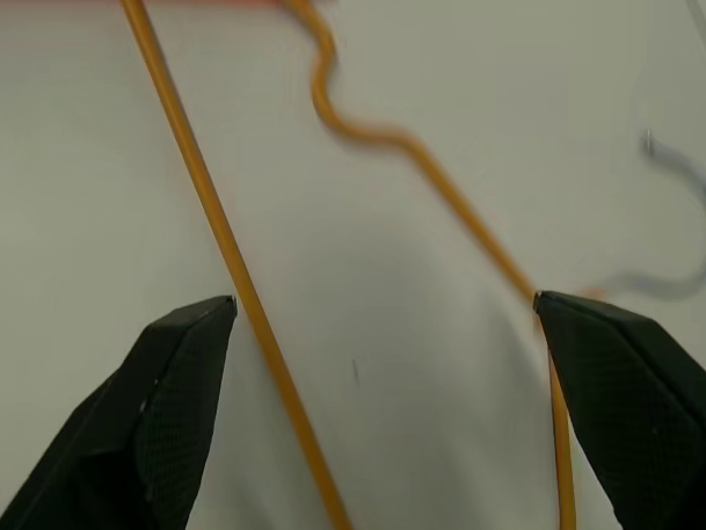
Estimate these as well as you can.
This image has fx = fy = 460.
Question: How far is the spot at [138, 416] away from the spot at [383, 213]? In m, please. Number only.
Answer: 0.08

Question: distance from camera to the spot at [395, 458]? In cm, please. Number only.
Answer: 11

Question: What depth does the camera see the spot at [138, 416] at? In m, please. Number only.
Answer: 0.06

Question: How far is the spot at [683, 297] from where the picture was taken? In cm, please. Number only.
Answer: 16

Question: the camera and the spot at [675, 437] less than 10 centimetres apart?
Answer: Yep

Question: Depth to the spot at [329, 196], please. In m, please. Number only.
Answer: 0.12

